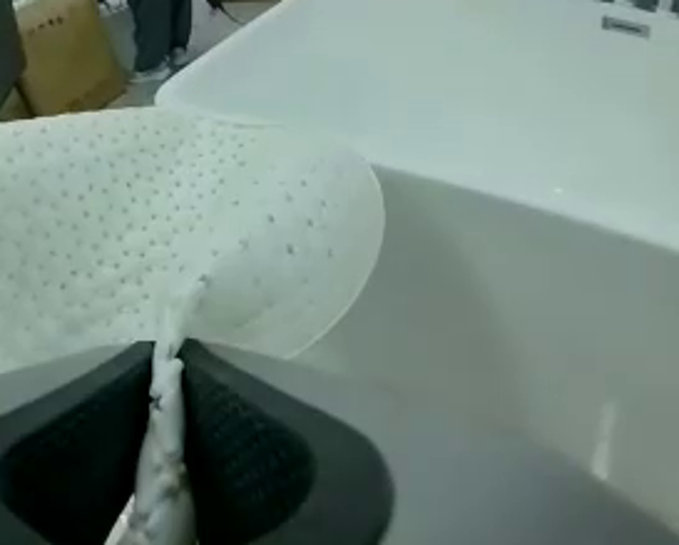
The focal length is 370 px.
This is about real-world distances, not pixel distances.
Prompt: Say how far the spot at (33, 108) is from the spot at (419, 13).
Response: 1543 mm

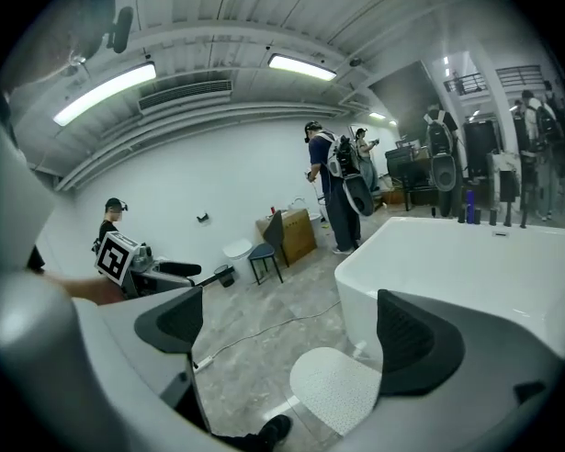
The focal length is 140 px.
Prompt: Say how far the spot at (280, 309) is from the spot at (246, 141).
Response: 2666 mm

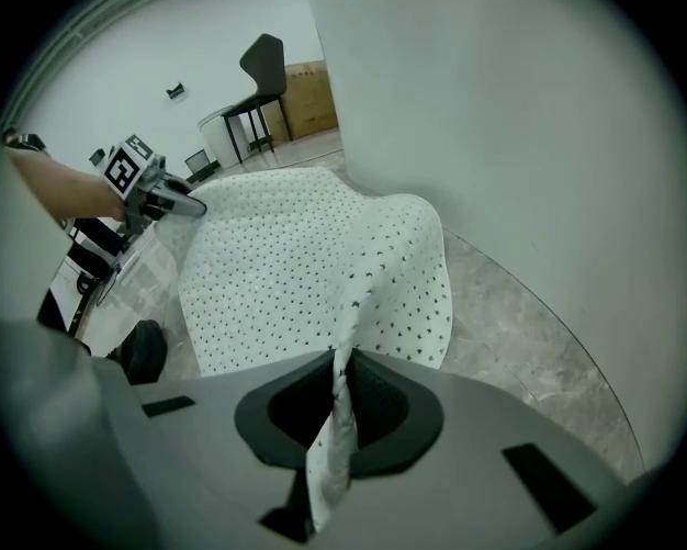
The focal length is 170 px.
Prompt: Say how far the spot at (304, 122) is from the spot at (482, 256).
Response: 1652 mm

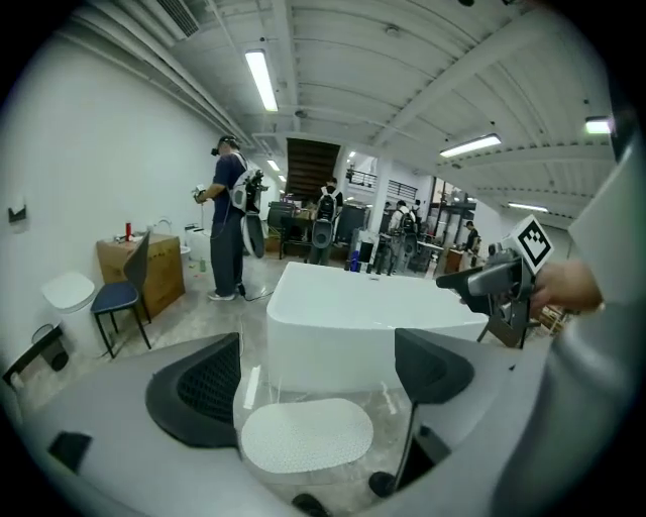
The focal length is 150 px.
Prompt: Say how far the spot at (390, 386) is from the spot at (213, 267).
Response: 1762 mm

